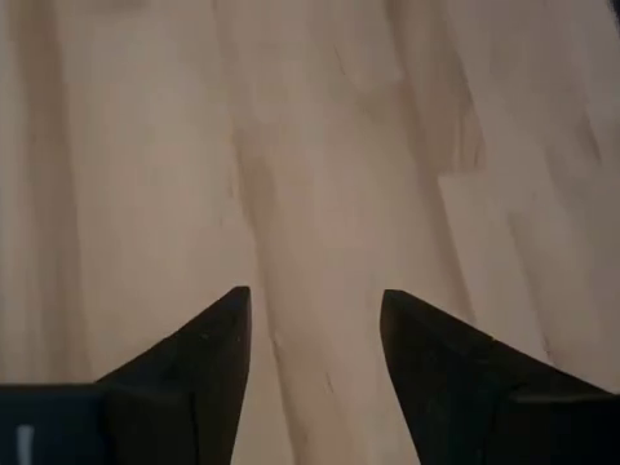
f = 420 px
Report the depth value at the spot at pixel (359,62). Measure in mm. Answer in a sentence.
The distance between the lens and the spot at pixel (359,62) is 331 millimeters.
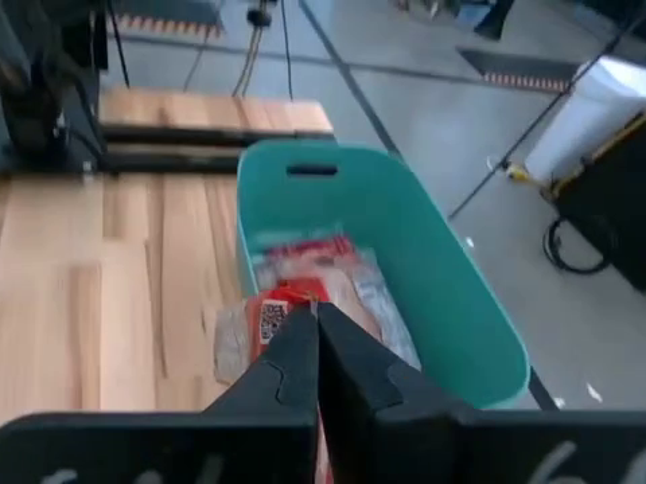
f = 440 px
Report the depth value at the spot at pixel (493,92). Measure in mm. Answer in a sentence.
The distance between the lens and the spot at pixel (493,92) is 3180 millimeters.
